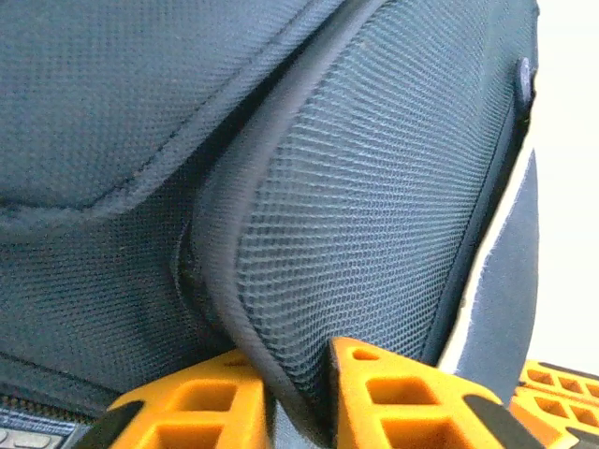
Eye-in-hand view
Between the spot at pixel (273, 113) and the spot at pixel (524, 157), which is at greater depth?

spot at pixel (524, 157)

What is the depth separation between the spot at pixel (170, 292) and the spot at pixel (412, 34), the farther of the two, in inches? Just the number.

0.8

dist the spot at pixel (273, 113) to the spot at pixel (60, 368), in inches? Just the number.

2.4

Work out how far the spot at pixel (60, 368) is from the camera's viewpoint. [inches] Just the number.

2.5

